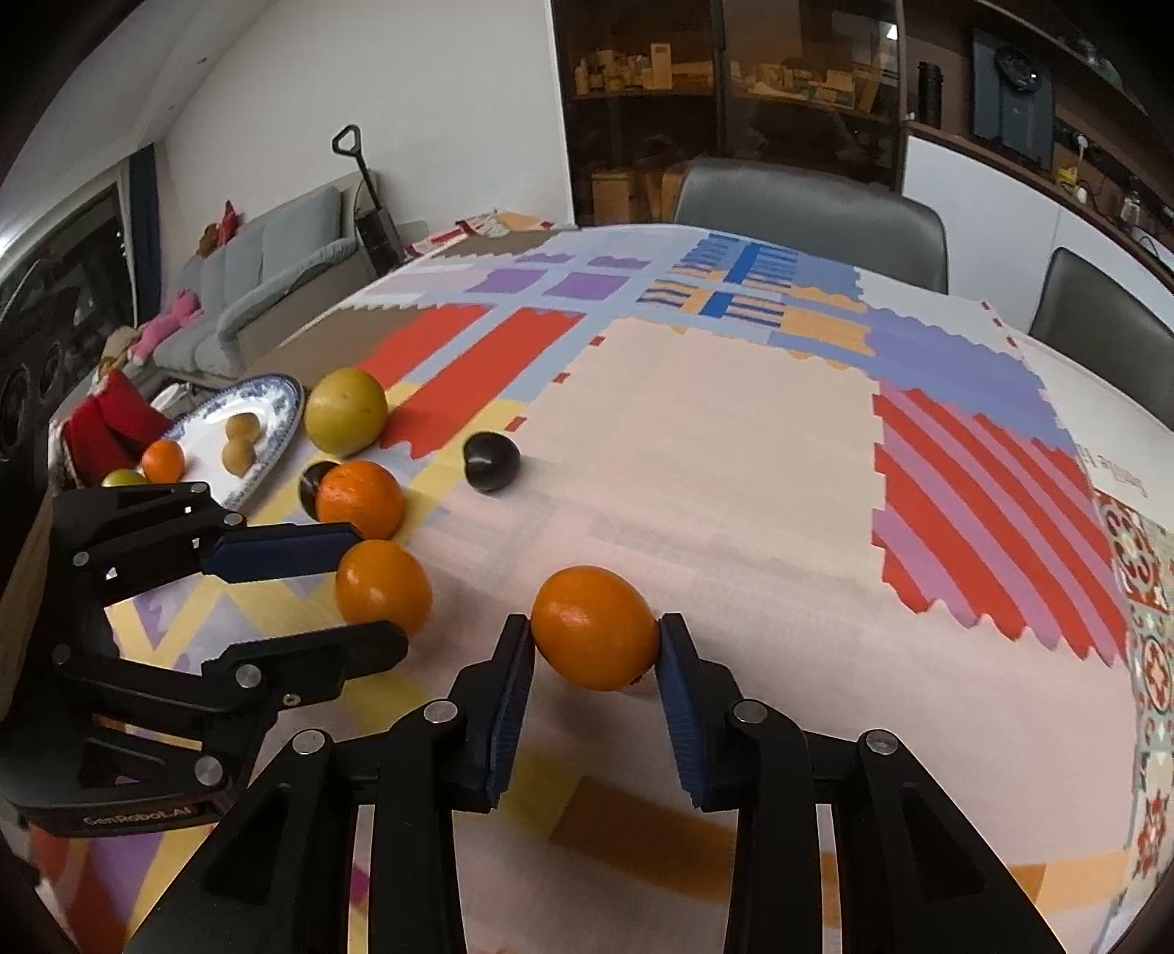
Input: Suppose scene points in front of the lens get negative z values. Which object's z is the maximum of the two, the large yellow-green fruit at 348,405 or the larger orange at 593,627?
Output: The larger orange.
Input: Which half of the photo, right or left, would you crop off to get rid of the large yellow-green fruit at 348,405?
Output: Left.
